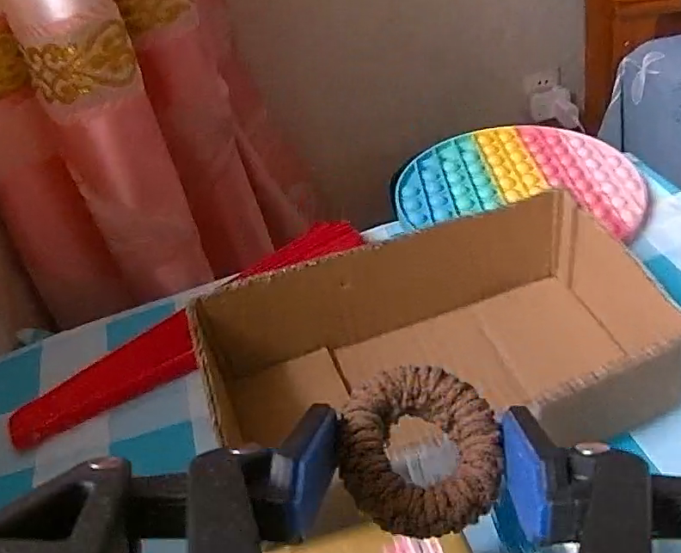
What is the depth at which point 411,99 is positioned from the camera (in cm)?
118.0

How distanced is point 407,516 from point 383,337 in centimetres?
25.0

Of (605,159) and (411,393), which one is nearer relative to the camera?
(411,393)

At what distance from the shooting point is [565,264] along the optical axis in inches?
15.25

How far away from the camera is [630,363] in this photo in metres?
0.27

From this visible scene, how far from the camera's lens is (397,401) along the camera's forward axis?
16.1 centimetres

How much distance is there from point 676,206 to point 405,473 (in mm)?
339

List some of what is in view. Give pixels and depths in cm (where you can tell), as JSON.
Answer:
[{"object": "red fan", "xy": [111, 378], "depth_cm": 39.8}, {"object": "rainbow pop mat", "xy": [514, 181]}, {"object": "brown knitted hair ring", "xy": [419, 451]}]

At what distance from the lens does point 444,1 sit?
1.08m

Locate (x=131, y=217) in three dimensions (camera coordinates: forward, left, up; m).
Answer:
(0.497, 0.170, 0.047)

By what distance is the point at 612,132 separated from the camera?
3.500 feet

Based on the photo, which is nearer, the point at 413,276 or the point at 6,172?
the point at 413,276

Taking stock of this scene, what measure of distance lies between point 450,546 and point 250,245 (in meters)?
0.51

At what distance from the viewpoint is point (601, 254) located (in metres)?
0.34

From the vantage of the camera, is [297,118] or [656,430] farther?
[297,118]

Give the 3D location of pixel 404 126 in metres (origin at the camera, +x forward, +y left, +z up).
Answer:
(1.212, -0.120, 0.289)

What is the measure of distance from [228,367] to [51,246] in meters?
0.30

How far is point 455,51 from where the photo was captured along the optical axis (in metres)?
1.14
